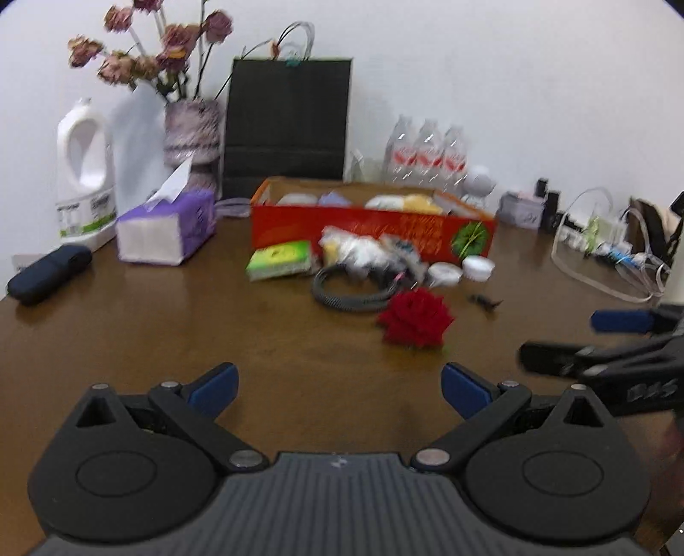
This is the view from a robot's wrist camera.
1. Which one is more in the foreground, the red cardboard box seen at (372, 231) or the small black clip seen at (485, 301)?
The small black clip
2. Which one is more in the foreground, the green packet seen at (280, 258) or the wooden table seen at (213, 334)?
The wooden table
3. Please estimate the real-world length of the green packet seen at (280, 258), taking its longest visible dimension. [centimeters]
About 7.1 centimeters
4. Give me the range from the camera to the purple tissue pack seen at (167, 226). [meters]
About 0.333 meters
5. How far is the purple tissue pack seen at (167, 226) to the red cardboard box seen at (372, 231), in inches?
About 9.8 inches
